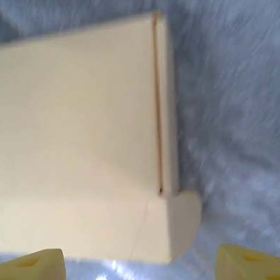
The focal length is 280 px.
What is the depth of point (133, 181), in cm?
15.9
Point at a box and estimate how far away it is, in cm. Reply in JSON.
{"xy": [60, 132], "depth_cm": 17.3}
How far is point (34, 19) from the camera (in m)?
0.233
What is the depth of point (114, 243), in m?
0.162
